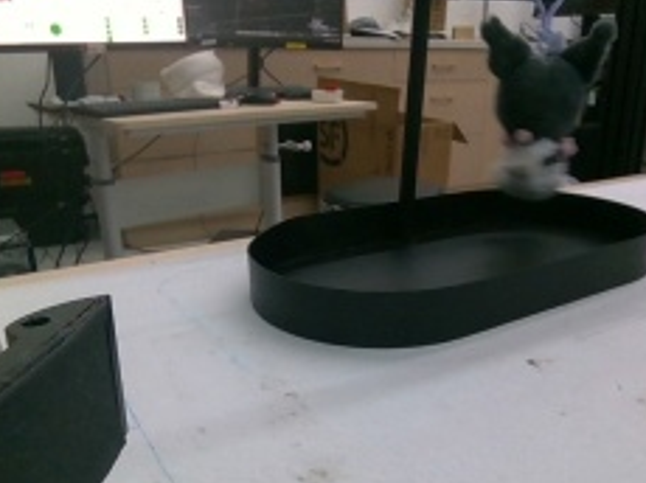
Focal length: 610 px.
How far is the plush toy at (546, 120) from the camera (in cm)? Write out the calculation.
True span ≈ 10.0 cm
Endpoints: (545, 198), (548, 55)
Span in pixels = sqrt((548 - 545)^2 + (198 - 55)^2) = 143 px
Depth = focal length * true span / span in pixels = 610 * 10.0 / 143 = 42.7 cm
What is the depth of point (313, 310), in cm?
30.2
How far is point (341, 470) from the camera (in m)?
0.214
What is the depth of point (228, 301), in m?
0.359
